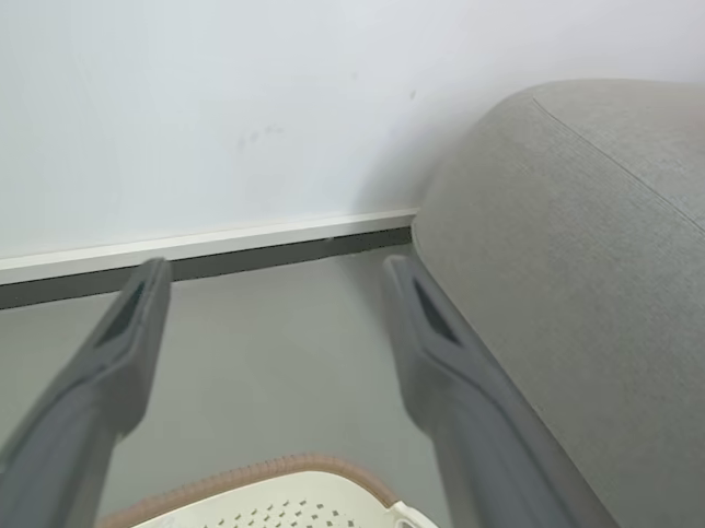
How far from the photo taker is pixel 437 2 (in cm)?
56.0

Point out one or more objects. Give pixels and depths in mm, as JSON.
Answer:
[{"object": "seat", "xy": [663, 303], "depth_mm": 440}]

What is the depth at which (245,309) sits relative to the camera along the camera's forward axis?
2.114 feet

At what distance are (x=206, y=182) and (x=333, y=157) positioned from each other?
0.157 meters

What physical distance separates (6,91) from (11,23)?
5.6 cm

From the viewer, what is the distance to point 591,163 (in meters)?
0.496

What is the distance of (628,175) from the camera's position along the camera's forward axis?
1.577 feet

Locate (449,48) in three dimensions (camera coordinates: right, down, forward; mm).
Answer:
(106, -239, 612)

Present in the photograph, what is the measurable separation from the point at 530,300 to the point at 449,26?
0.990 ft

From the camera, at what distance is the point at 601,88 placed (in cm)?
57.4

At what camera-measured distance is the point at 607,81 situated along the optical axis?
1.974ft

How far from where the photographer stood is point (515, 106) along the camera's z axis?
22.07 inches

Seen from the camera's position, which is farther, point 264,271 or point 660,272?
point 264,271

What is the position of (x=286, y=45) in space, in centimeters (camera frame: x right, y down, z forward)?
(-6.2, -20.7, 50.1)

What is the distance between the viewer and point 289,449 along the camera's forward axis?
1.740ft

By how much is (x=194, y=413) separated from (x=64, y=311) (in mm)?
190

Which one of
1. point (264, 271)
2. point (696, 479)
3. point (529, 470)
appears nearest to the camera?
point (529, 470)

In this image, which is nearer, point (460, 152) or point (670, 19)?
point (460, 152)
